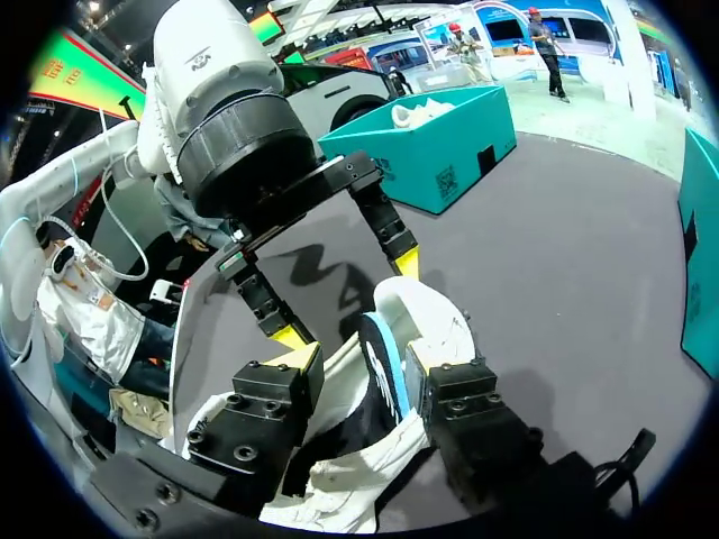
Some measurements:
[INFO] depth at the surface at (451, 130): 0.298m
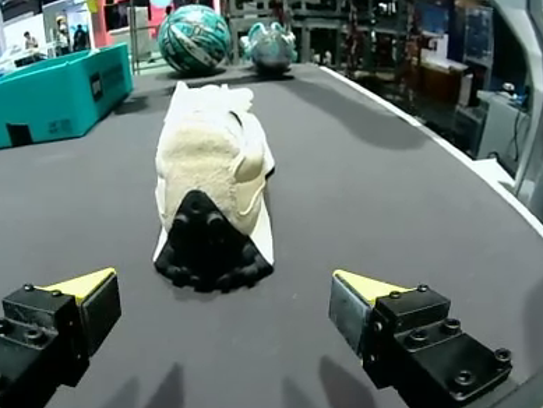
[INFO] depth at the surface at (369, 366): 0.081m
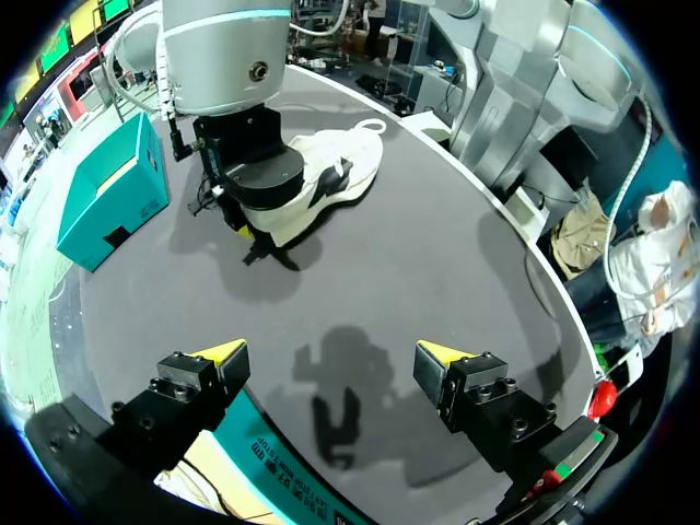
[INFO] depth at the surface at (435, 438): 0.257m
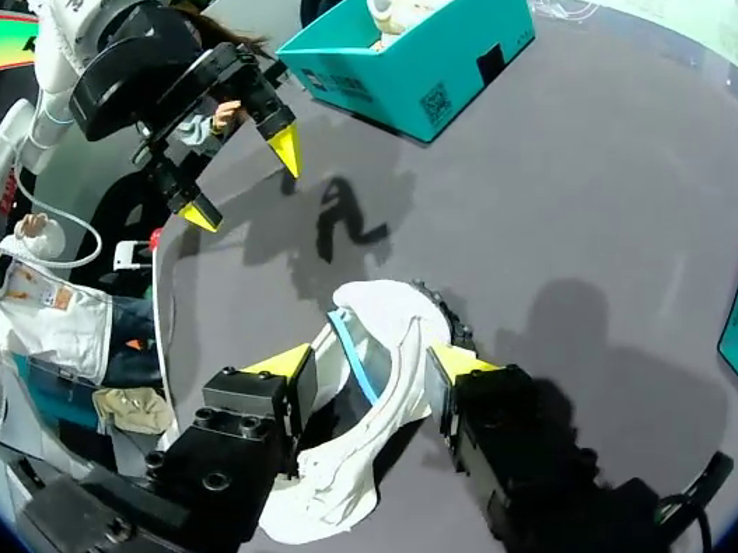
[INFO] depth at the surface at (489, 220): 0.266m
